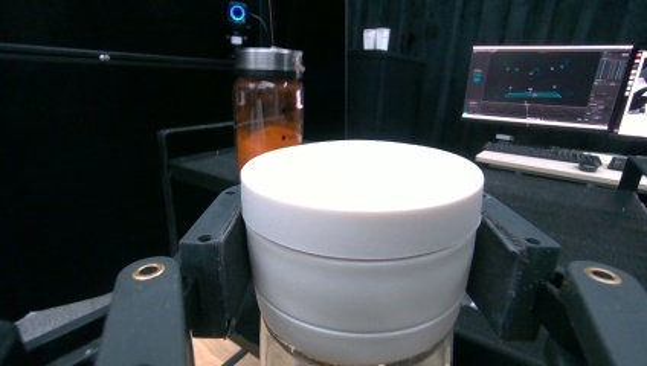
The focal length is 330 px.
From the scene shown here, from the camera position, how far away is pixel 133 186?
44.36 inches

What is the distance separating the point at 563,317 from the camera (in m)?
0.063

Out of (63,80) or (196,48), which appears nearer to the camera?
(63,80)

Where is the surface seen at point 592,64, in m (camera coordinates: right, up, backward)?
(1.104, 0.483, -1.348)

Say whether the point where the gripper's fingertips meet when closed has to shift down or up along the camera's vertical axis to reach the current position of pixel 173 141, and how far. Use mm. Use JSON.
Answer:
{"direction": "up", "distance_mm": 49}

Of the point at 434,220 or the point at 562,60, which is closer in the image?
the point at 434,220

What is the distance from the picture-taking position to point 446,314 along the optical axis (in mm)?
75

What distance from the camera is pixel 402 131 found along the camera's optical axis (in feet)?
5.874

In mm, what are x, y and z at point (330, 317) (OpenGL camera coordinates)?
(2, -28, -69)

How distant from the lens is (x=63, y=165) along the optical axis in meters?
0.953

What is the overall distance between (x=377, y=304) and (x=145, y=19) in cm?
127.5

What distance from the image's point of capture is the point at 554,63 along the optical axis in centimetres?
141.0

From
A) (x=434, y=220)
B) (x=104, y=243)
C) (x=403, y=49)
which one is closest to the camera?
(x=434, y=220)

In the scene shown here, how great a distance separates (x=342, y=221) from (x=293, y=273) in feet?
0.056

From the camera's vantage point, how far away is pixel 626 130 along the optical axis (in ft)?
4.328

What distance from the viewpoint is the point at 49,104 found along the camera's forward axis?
89.1cm

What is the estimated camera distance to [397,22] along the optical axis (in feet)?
6.447

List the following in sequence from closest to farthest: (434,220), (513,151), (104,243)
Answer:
(434,220)
(104,243)
(513,151)

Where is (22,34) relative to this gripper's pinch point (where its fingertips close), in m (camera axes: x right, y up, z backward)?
(-0.764, 0.379, -0.718)

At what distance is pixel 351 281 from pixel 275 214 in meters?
0.020

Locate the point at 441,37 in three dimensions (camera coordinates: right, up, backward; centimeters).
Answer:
(65.6, 80.4, -182.6)

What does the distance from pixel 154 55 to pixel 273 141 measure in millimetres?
1027

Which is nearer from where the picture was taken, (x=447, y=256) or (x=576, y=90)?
(x=447, y=256)

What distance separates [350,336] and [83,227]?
123.4 cm

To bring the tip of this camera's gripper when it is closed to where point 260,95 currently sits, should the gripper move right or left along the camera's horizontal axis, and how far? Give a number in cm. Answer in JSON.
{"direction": "left", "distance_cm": 5.4}

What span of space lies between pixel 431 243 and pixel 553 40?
6.241 ft

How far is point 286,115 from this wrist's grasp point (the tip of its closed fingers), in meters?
0.154
